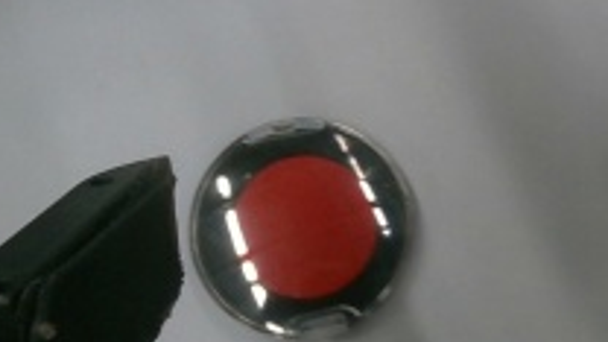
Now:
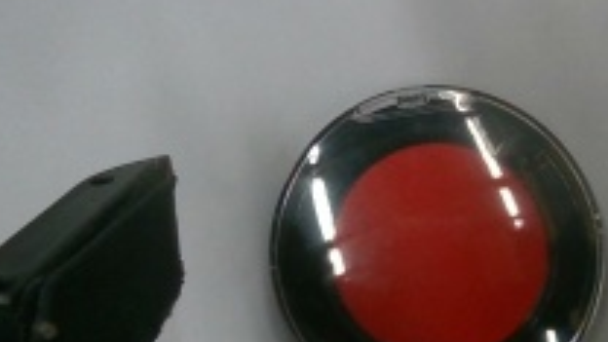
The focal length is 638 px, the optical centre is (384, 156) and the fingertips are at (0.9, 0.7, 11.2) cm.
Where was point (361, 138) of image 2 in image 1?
[249, 155]
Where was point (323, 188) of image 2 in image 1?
[223, 191]
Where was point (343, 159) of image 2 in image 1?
[236, 171]
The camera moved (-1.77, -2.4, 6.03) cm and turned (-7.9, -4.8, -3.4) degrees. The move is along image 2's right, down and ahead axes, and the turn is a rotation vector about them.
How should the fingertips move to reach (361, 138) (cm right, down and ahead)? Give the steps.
Match in image 1: (249, 155)
Lens distortion: small
Without the rotation = (249, 155) rotated by (7.9, 4.8, 3.4) degrees = (306, 61)
Disparity in y = 61 - 138 = -77 px
Pixels from centre = 61 - 156 = -95 px
Depth = (focal length * move down - pixels from centre * move ahead) / disparity = (638 * (-2.4) - (-95) * 6.03) / (-77) = (-1531.2 - (-572.85)) / (-77) = -958.35 / (-77) = 12.4 cm
Right of the camera = (x - centre x) * depth / focal length = (361 - 384) * 12.4 / 638 = -0.4 cm
Down from the camera = (y - centre y) * depth / focal length = (138 - 156) * 12.4 / 638 = -0.3 cm
From the fingertips = (right, down, depth) - fingertips = (-0.4, -0.3, 12.4) - (0.9, 0.7, 11.2) = (-1.3, -1.0, 1.2) cm
If I closed now, would that point be between the fingertips? maybe
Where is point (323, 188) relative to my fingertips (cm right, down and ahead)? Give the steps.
Match in image 1: (223, 191)
Lens distortion: small
Without the rotation = (223, 191) rotated by (7.9, 4.8, 3.4) degrees = (279, 95)
Disparity in y = 95 - 188 = -93 px
Pixels from centre = 95 - 156 = -61 px
Depth = (focal length * move down - pixels from centre * move ahead) / disparity = (638 * (-2.4) - (-61) * 6.03) / (-93) = (-1531.2 - (-367.83)) / (-93) = -1163.37 / (-93) = 12.5 cm
Right of the camera = (x - centre x) * depth / focal length = (323 - 384) * 12.5 / 638 = -1.2 cm
Down from the camera = (y - centre y) * depth / focal length = (188 - 156) * 12.5 / 638 = 0.6 cm
From the fingertips = (right, down, depth) - fingertips = (-1.2, 0.6, 12.5) - (0.9, 0.7, 11.2) = (-2.1, -0.1, 1.3) cm
If I closed now, would that point be between the fingertips? maybe
